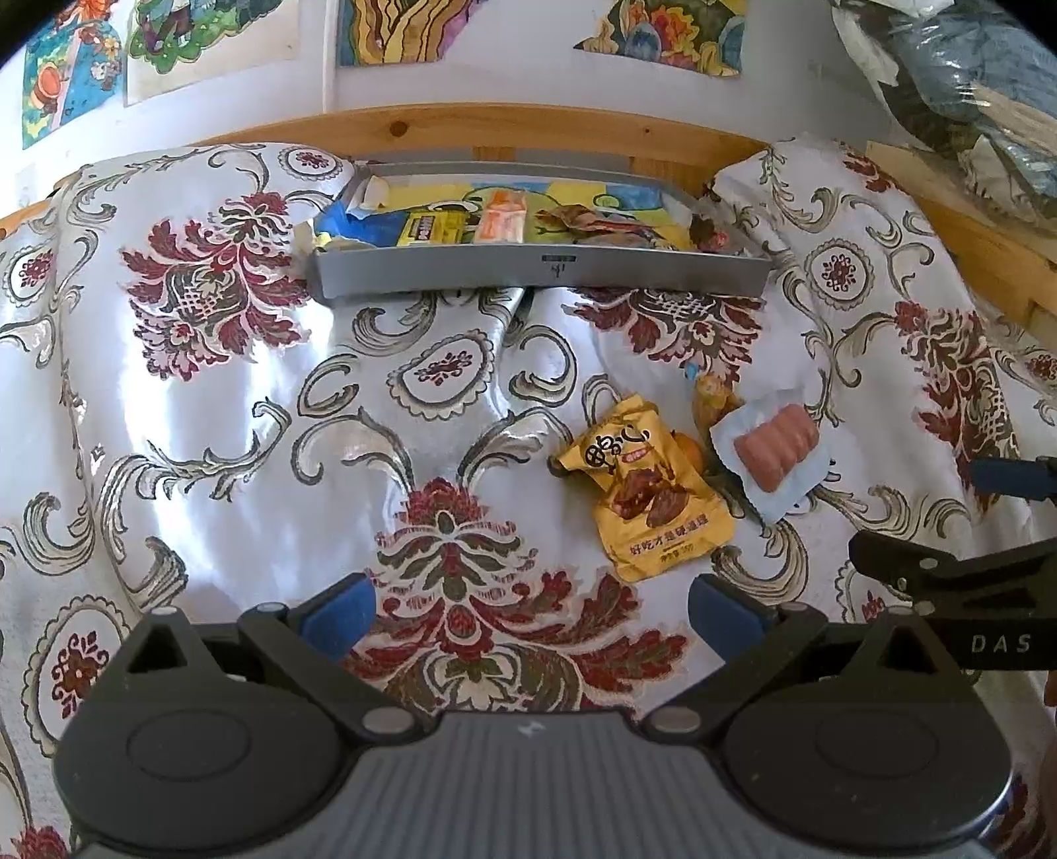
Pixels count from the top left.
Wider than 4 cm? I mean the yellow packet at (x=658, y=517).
Yes.
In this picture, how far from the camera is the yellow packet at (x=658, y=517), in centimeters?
23.7 cm.
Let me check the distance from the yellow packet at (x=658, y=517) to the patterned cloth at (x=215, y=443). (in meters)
0.239 m.
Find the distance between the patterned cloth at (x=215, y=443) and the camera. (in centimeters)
22.6 cm.
